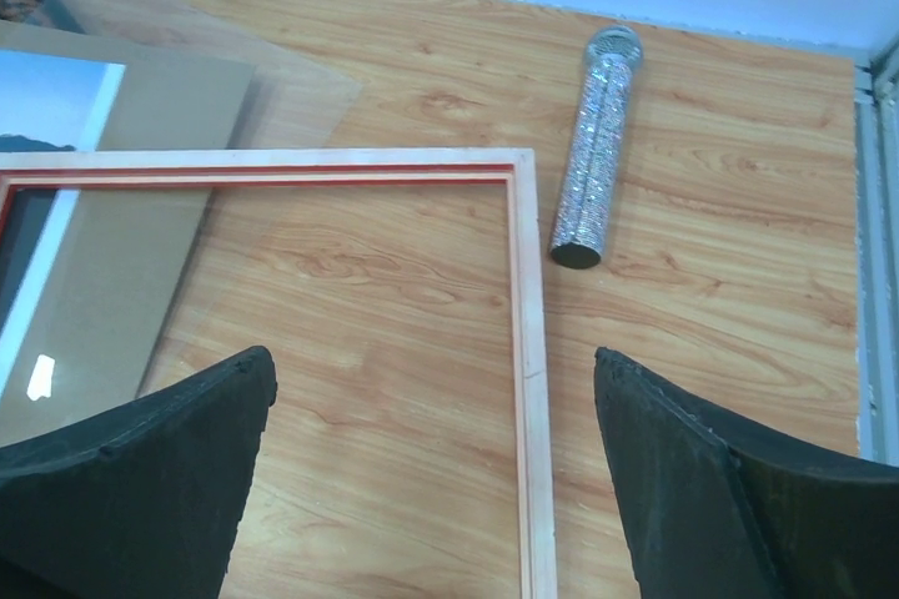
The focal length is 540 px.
Should the end effector go left or right so it's aligned with the plain brown board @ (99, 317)?
left
Whether the sparkly microphone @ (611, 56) is to the gripper's right. Write 1 for yes and 0 for no.
1
